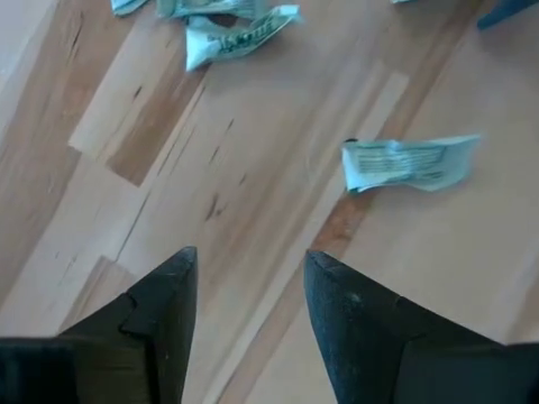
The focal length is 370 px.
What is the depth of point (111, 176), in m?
0.186
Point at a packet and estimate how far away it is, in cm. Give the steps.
Location: (409, 165)
Edges: (343, 168), (471, 162)
Size in pixels = √((471 − 343)² + (168 − 162)²) = 128 px
Actual size ≈ 6.1 cm
Depth = focal length × actual size ÷ size in pixels = 370 × 6.1 ÷ 128 = 17.6 cm
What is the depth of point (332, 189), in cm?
18.0
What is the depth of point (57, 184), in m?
0.187
